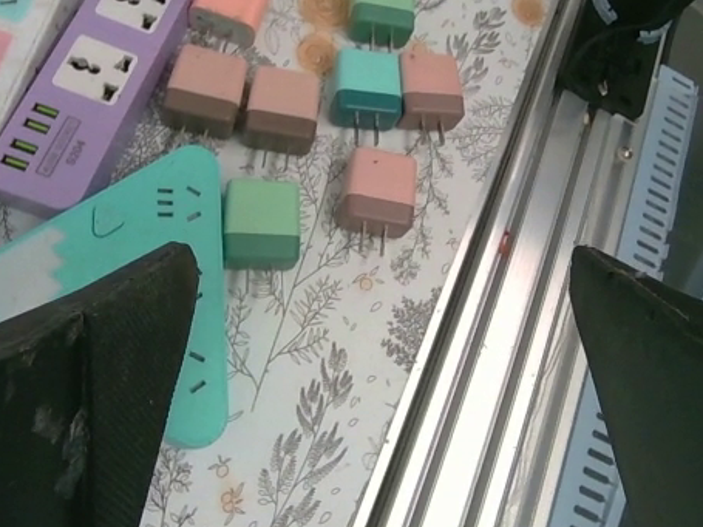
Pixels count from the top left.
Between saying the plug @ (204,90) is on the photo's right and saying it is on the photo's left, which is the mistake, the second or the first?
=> the first
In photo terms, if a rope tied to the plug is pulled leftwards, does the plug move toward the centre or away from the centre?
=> away from the centre
